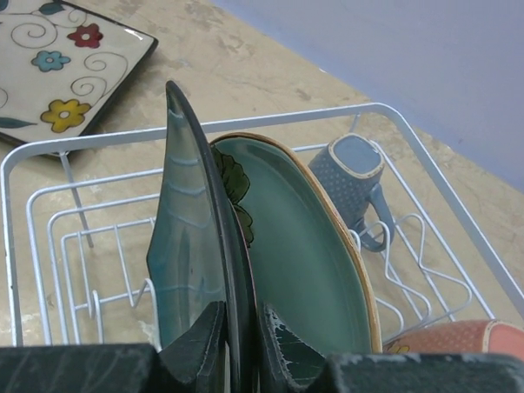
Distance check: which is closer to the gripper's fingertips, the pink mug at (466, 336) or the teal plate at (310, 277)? teal plate
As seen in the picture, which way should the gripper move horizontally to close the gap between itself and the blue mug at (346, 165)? right
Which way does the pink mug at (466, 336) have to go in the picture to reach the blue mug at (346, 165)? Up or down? up
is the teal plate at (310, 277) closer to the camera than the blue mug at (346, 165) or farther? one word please closer
